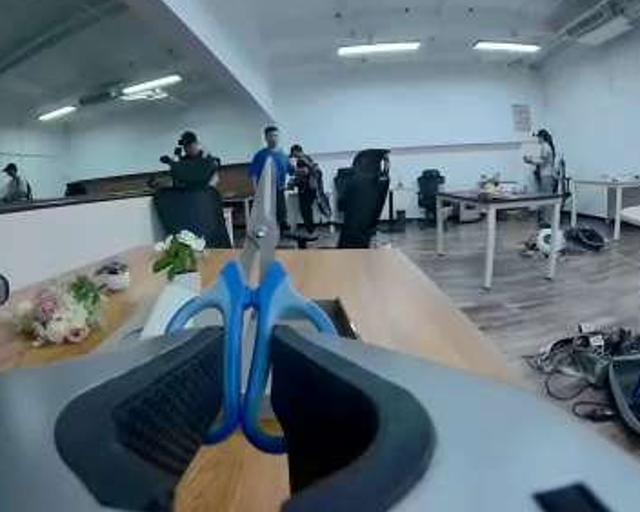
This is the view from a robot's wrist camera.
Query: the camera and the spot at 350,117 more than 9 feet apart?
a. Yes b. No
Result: a. Yes
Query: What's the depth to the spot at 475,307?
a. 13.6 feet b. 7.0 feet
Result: b. 7.0 feet
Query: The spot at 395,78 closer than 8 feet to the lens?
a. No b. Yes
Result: a. No
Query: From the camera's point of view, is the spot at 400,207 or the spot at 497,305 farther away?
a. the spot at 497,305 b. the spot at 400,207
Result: b. the spot at 400,207
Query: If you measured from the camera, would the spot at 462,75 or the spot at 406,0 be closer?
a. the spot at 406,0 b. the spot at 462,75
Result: a. the spot at 406,0
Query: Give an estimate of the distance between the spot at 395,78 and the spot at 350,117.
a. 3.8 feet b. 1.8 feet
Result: a. 3.8 feet
